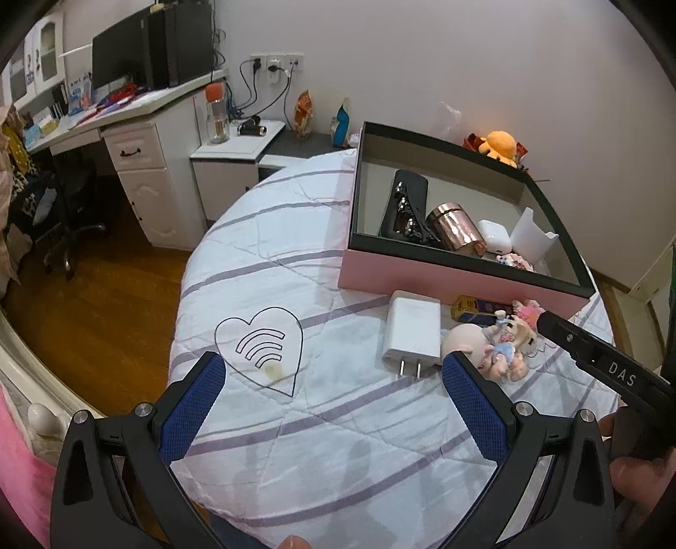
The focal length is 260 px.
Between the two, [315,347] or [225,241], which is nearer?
[315,347]

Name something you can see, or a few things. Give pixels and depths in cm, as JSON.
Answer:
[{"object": "white charger", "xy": [412, 330], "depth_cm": 17.6}, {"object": "soft pink doll", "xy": [469, 343], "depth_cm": 15.8}]

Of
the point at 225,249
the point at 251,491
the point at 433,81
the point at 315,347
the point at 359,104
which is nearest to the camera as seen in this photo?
the point at 251,491

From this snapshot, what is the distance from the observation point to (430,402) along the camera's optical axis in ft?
0.535

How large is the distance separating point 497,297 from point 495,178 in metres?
0.243

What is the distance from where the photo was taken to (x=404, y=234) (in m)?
0.235

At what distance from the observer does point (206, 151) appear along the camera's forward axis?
87.0 cm

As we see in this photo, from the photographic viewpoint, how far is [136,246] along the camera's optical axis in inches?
42.67

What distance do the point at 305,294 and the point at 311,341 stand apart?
0.129ft

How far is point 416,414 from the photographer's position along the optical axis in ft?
0.515

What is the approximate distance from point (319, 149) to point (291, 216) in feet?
2.828

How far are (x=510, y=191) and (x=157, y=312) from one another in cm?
121.0

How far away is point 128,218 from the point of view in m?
1.202

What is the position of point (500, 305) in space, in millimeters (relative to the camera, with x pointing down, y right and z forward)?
(28, 149, 204)

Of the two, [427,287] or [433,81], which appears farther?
[433,81]

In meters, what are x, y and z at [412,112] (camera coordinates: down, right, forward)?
(-0.713, 0.332, 0.964)

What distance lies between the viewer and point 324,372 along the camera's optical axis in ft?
0.555

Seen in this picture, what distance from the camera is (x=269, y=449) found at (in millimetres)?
132
